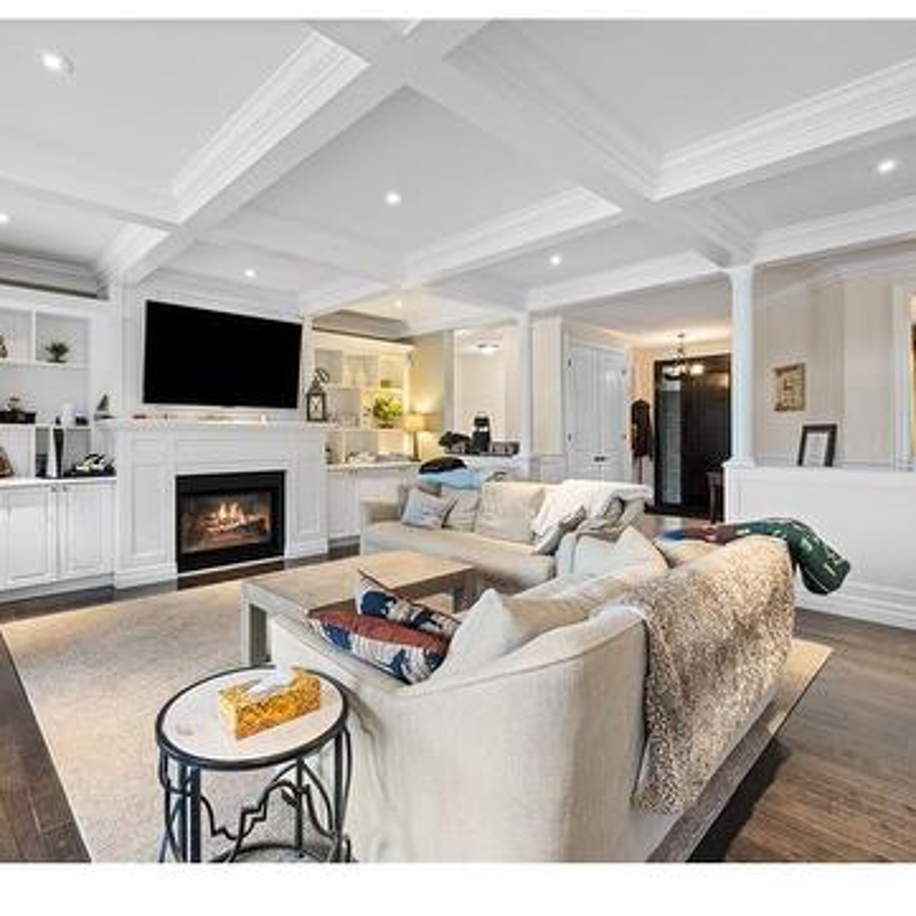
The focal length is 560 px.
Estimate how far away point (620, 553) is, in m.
2.09
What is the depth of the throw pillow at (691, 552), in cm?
216.6
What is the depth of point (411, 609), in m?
1.65
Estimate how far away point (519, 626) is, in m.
1.32
